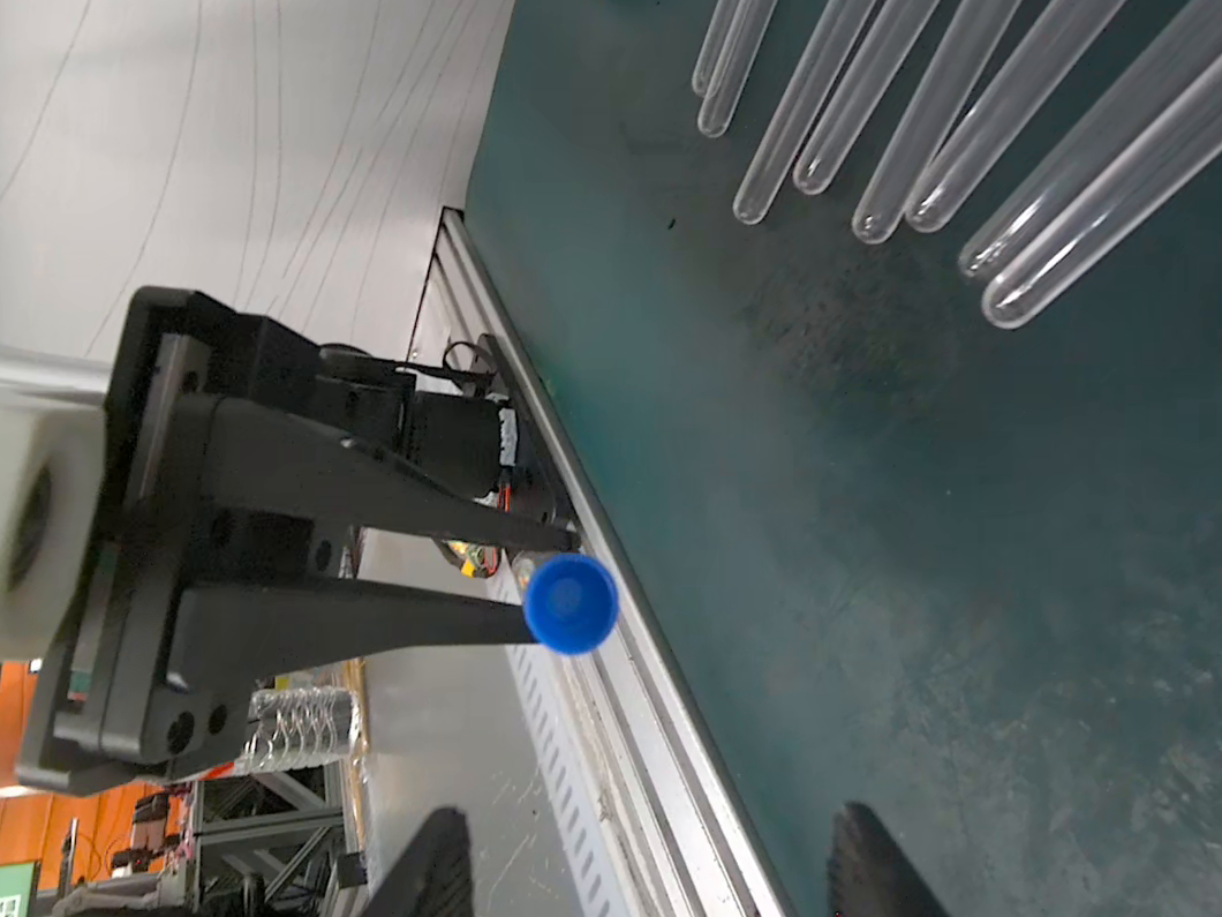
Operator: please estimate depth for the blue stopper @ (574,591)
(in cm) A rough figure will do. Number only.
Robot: 17
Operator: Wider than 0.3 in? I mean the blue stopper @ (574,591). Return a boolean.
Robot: true
